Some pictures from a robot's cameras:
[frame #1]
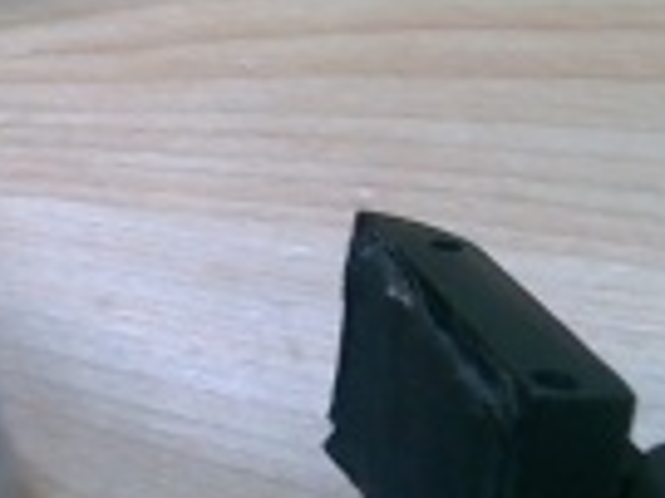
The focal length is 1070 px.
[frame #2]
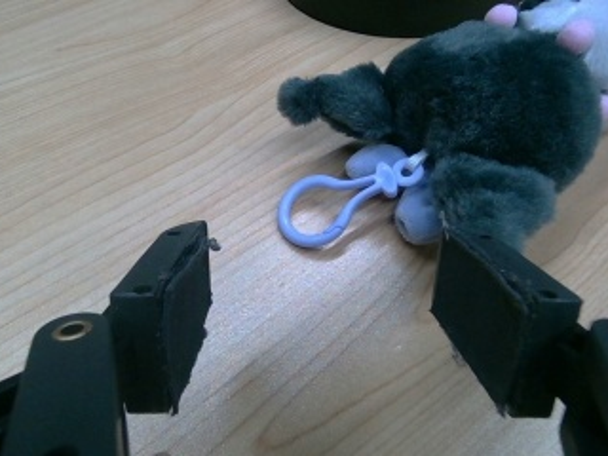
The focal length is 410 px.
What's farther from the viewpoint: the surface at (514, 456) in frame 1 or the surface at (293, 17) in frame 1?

the surface at (293, 17) in frame 1

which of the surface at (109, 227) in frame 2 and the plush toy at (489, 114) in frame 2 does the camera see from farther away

the surface at (109, 227) in frame 2

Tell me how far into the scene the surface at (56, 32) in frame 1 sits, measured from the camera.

approx. 18.9 cm

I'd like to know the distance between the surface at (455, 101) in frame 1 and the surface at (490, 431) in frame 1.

approx. 10.1 cm

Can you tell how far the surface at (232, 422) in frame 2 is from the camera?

approx. 11.3 cm

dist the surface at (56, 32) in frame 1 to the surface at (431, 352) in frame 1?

approx. 12.5 cm

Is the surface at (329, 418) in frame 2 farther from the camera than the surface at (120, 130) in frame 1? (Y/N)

N

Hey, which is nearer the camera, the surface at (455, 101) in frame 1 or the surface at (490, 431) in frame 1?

the surface at (490, 431) in frame 1

